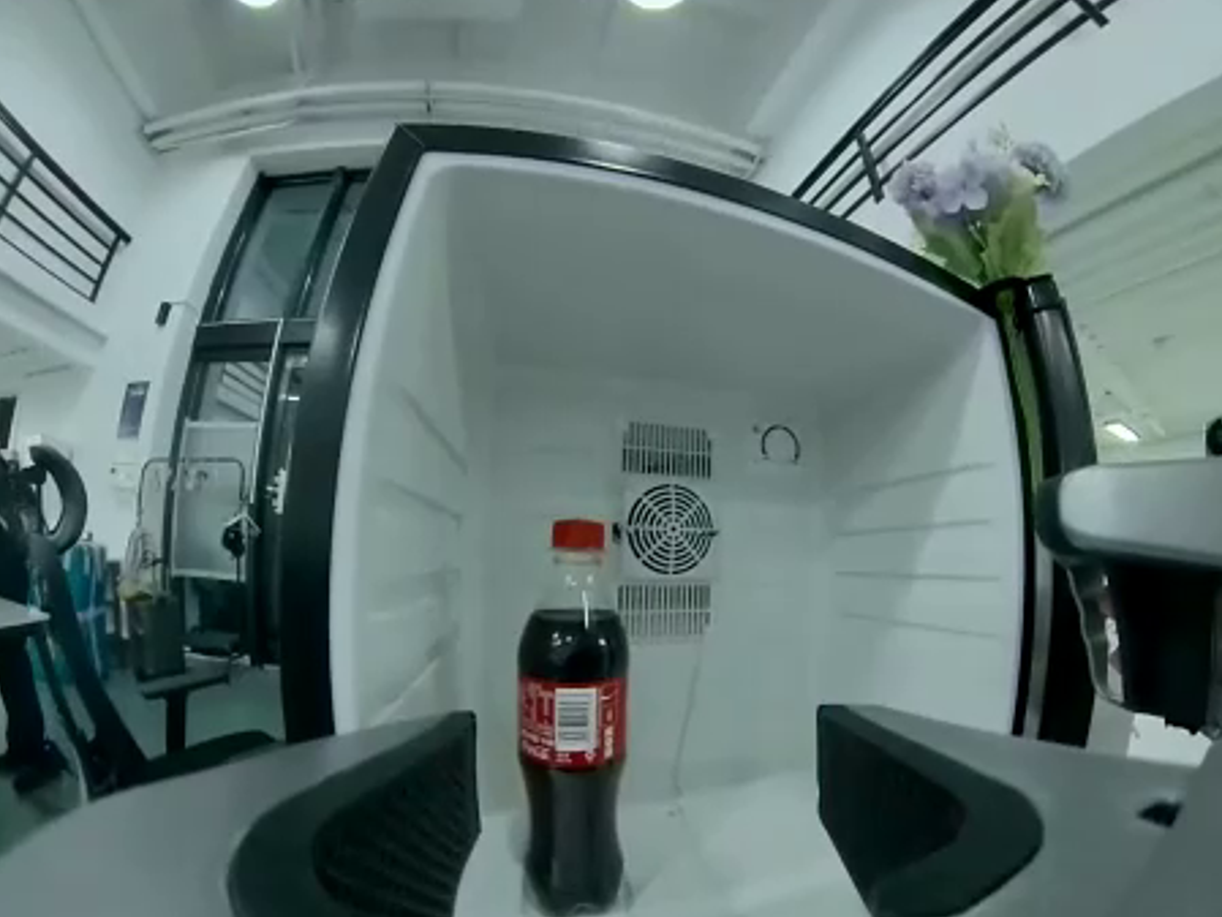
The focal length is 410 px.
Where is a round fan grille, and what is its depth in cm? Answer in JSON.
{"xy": [673, 531], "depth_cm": 36.9}
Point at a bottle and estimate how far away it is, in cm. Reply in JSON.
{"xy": [575, 643], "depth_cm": 20.4}
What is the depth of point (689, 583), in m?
0.381
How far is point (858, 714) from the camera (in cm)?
7.2
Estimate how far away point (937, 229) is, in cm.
24.7
